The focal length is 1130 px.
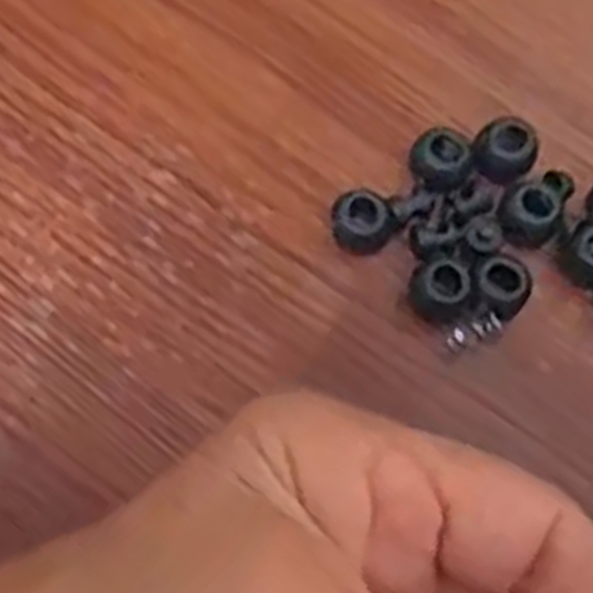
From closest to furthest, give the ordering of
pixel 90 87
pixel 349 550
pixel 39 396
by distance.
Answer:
1. pixel 349 550
2. pixel 39 396
3. pixel 90 87

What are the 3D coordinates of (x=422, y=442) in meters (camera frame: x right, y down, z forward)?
(0.020, 0.024, 0.185)

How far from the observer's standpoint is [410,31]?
0.32 meters

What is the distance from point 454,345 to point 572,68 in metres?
0.09

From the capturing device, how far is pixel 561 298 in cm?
29.0

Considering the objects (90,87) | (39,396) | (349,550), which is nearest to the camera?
(349,550)

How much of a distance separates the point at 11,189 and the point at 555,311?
142 millimetres

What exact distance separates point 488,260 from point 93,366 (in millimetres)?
100

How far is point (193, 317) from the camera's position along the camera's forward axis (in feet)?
0.93

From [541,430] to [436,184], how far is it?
0.218 feet

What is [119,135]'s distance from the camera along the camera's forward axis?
0.981 feet

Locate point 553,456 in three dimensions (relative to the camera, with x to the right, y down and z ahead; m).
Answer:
(0.063, 0.040, 0.283)

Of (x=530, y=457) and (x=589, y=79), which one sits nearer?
(x=530, y=457)

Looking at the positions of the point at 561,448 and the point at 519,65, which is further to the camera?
the point at 519,65

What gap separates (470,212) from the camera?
0.953 feet

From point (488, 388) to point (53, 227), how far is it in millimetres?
117

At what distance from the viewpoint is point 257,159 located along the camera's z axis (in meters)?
0.30

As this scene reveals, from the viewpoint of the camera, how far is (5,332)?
277 millimetres

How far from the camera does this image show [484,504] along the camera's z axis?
0.18 meters

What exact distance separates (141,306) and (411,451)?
0.12 m

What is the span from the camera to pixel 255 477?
178 millimetres

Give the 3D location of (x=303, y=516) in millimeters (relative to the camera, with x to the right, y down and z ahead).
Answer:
(1, 34, 176)

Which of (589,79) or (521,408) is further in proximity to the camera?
(589,79)
